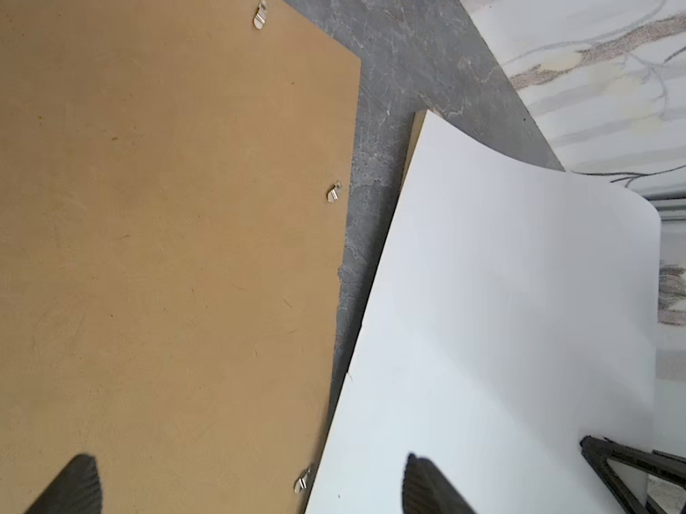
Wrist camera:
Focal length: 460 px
Query: Compute the depth of point (3, 114) in camera coordinates. In m, please.
Result: 0.177
Query: whats closer to the camera point (396, 442) or point (47, 200)
Result: point (47, 200)
Query: What's the z-distance of point (678, 335) from the camera in m?
Result: 0.858
Query: Not the pixel distance, the real one: how far is point (3, 114) from point (603, 498) in m?
Result: 0.465
Query: Okay, point (603, 498) versus point (39, 24): which one's closer to the camera?
Result: point (39, 24)
Query: Guess how far point (77, 508) is from the lens. In m, please.
Result: 0.085
Query: Could you work out the distance between point (678, 335) and point (77, 508) in m?
Result: 0.962
